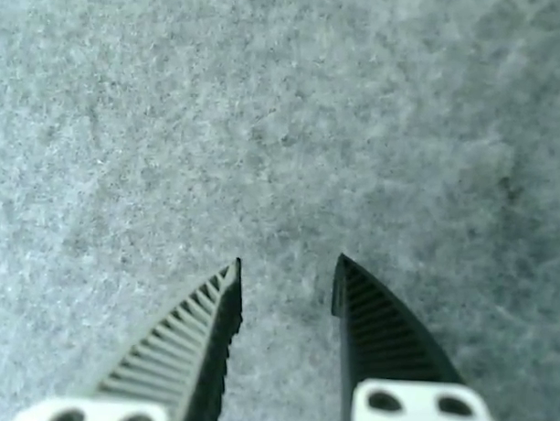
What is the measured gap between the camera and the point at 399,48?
0.14 meters

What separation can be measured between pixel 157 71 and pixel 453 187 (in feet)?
0.36

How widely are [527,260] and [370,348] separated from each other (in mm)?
78

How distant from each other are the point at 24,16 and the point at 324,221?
13.2 cm

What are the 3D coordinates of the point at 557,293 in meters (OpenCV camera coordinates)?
(0.089, 0.027, 0.135)

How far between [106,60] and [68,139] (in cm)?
3.2

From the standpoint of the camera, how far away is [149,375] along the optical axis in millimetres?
81

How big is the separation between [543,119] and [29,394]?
212mm

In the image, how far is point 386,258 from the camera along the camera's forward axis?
0.14 meters

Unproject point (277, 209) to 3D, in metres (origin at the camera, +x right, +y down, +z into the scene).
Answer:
(-0.001, 0.000, 0.145)

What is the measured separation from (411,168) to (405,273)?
3.5 centimetres

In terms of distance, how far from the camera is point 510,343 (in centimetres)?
13.9

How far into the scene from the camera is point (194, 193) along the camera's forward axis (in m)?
0.15

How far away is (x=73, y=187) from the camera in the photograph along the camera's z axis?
15.4cm

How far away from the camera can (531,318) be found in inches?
5.40

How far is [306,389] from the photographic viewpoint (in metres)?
0.15

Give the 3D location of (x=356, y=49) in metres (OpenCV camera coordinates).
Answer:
(0.025, -0.053, 0.138)

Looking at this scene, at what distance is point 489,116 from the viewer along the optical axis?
0.13 meters

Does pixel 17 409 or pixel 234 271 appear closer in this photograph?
pixel 234 271
